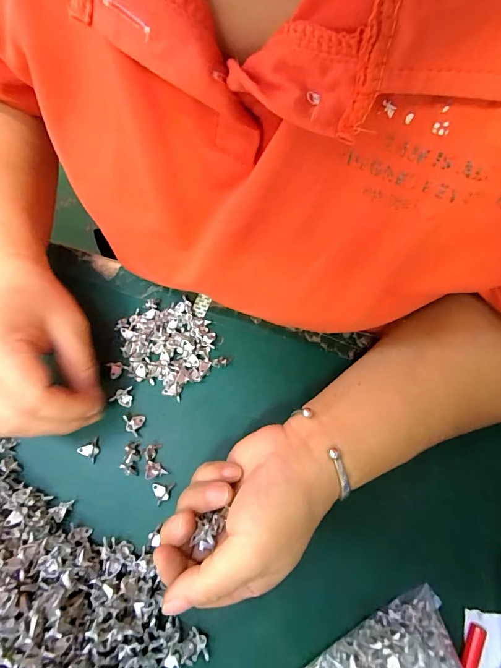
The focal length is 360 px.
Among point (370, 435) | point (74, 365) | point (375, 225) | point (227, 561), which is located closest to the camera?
point (375, 225)

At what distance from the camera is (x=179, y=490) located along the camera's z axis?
256mm

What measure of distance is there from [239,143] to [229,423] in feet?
0.62

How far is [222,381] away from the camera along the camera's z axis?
28.3 cm

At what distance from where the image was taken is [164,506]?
0.25 meters

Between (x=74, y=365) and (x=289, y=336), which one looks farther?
(x=289, y=336)

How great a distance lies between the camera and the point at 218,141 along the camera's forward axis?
17.5 centimetres

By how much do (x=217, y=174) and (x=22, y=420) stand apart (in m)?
0.18

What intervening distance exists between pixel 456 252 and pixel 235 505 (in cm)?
16.6

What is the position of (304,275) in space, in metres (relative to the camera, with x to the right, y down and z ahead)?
(0.029, -0.032, 0.197)

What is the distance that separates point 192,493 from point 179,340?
118 mm

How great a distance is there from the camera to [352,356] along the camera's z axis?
0.942 feet

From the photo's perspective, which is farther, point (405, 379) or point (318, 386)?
point (318, 386)

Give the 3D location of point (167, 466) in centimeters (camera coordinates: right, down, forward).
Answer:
(-6.0, 9.5, 26.1)

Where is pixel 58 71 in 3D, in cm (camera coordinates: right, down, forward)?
(-8.9, -12.2, 16.9)

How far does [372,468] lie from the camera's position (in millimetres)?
207

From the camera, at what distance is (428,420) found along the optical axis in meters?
0.22

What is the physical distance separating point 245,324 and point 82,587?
0.21 m

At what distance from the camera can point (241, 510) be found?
0.632 feet

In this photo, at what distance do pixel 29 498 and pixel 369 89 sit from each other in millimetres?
292

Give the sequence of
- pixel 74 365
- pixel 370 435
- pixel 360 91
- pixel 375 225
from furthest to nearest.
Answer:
pixel 74 365 > pixel 370 435 > pixel 375 225 > pixel 360 91

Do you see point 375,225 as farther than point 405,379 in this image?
No

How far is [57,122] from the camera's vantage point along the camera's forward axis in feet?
0.64
